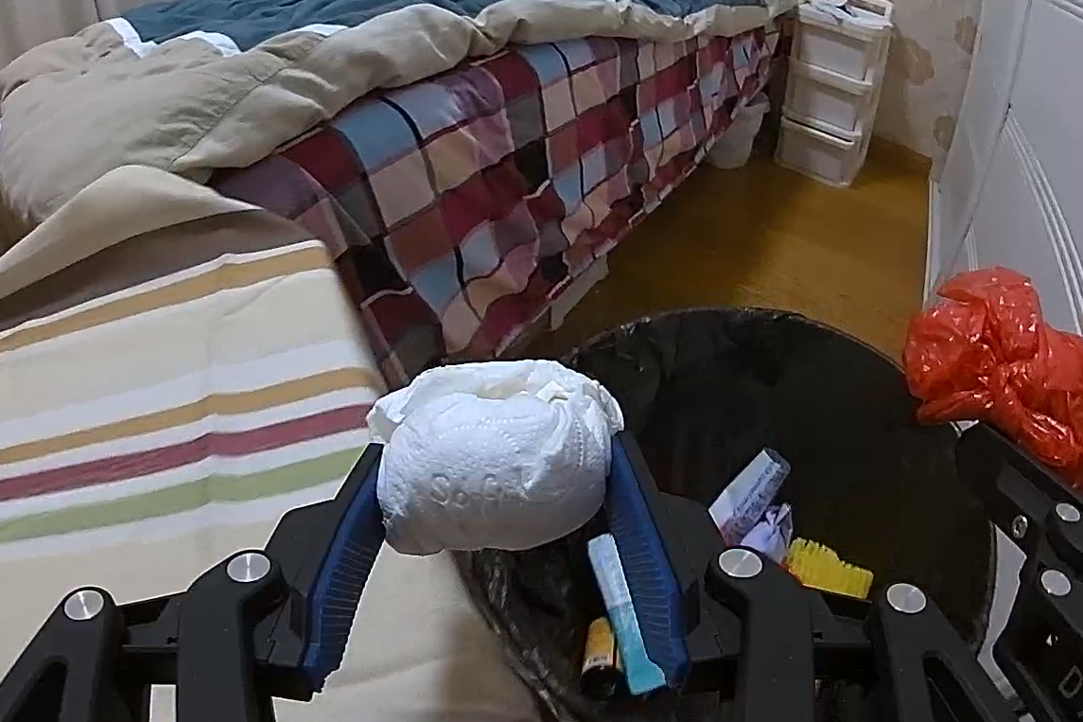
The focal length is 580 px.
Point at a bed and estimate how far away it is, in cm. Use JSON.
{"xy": [490, 74], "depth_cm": 58.7}
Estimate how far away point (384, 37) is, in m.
0.467
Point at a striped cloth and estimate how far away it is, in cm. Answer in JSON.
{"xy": [64, 461], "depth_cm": 19.0}
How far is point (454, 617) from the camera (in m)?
0.149
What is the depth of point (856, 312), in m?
1.132
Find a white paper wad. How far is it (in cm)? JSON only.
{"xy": [490, 470], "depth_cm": 9.8}
